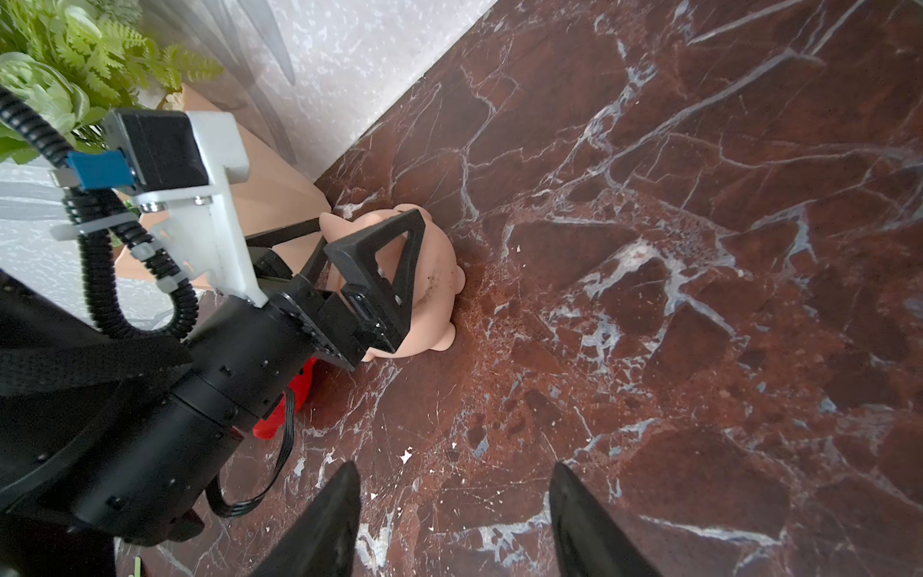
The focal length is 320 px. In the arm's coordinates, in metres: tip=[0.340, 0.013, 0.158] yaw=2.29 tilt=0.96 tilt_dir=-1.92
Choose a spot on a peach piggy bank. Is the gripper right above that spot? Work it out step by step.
Peach piggy bank: pixel (440, 277)
Where the gripper would land: (585, 442)
Error right in the image ≈ -0.080 m
Error up in the image ≈ 0.109 m
Image right, in the arm's axes = (cos(yaw), sin(yaw)) = (cos(2.29), sin(2.29)) = (-0.659, 0.752)
Image up, in the arm's axes = (-sin(yaw), cos(yaw)) = (-0.752, -0.659)
Move = error right × image right + error up × image up = -0.080 × (-0.659, 0.752) + 0.109 × (-0.752, -0.659) = (-0.029, -0.132) m
New position = tip + move = (0.340, 0.013) + (-0.029, -0.132) = (0.311, -0.119) m
Distance to move = √((-0.029)² + (-0.132)²) = 0.135 m
Lined up (within 0.02 m)? 0.135 ≥ 0.02, so no
